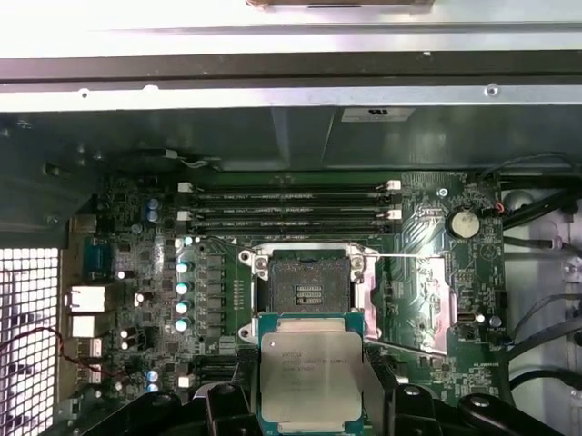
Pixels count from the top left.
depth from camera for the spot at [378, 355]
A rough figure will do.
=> 14 centimetres.
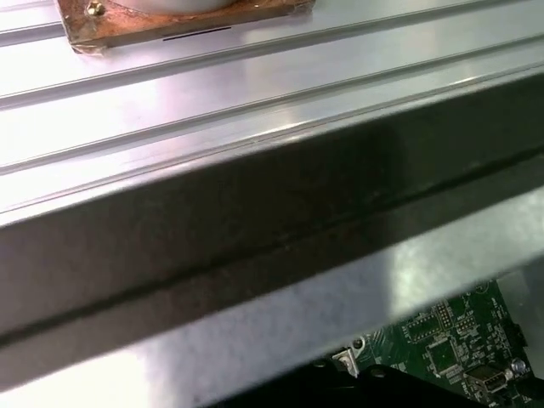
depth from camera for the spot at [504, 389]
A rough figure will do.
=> 19 centimetres.
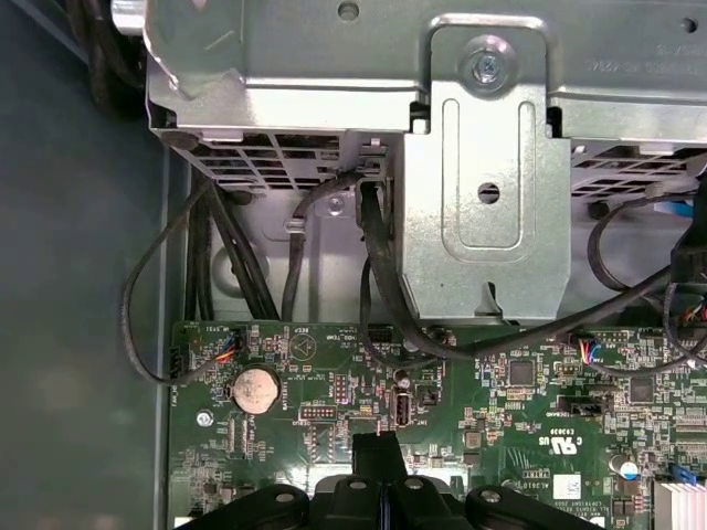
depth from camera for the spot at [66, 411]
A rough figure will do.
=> 13 centimetres.
